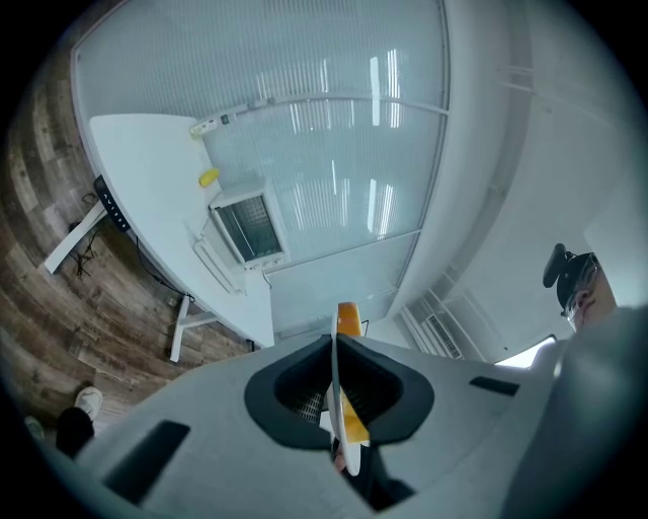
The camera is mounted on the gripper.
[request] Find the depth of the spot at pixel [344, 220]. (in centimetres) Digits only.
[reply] 111.2
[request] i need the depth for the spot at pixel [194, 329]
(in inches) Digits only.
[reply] 40.6
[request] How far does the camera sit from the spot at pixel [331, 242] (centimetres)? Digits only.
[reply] 122.1
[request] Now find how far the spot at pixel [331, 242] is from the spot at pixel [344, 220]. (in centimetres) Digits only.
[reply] 21.2
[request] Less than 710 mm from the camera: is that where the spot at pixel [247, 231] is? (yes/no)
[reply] No.
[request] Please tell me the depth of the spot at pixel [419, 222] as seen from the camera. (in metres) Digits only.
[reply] 1.371
